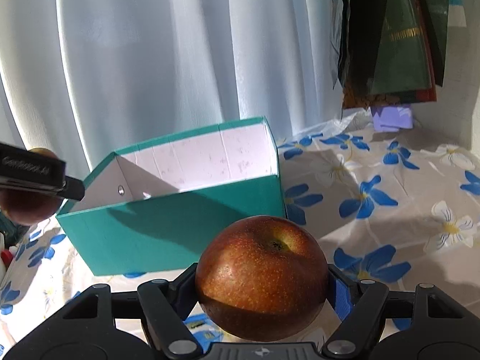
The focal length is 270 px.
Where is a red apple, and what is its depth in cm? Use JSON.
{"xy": [261, 276], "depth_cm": 9.9}
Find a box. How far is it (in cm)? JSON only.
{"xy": [159, 198], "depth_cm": 25.6}
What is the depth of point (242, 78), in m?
0.508
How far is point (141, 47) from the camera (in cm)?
41.2
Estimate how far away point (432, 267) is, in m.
0.252
